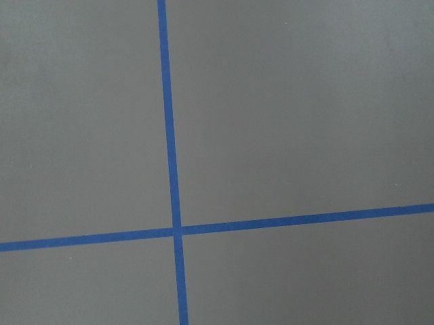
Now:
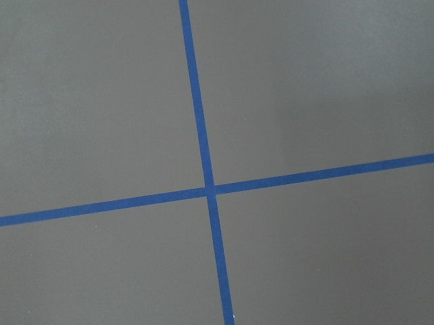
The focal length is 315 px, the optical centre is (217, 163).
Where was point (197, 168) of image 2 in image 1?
[166, 209]
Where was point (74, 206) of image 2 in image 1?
[52, 239]
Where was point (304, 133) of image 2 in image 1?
[268, 182]
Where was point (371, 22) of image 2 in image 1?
[341, 77]
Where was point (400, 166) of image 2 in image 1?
[355, 218]
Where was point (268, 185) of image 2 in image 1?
[231, 229]
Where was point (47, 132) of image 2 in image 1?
[29, 167]
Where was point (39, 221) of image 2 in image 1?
[19, 250]
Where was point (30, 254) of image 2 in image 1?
[10, 280]
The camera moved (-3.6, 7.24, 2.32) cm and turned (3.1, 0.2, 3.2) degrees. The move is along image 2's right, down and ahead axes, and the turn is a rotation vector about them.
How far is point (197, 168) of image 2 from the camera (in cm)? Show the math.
Same point in image 1: (166, 209)
Lens distortion: small
Corrected for the turn = (166, 209) rotated by (-3.1, -0.2, -3.2) degrees = (168, 229)
Disparity in y = 229 - 168 = 61 px
Pixels from centre = 229 - 163 = 66 px
Depth = (focal length · move down - pixels from centre · move ahead) / disparity = (315 · 7.24 - 66 · 2.32) / 61 = (2280.6 - 153.12) / 61 = 2127.48 / 61 = 34.9 cm
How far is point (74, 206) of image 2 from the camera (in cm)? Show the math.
Same point in image 1: (52, 239)
Lens distortion: small
Corrected for the turn = (52, 239) rotated by (-3.1, -0.2, -3.2) degrees = (53, 267)
Disparity in y = 267 - 206 = 61 px
Pixels from centre = 267 - 163 = 104 px
Depth = (focal length · move down - pixels from centre · move ahead) / disparity = (315 · 7.24 - 104 · 2.32) / 61 = (2280.6 - 241.28) / 61 = 2039.32 / 61 = 33.4 cm
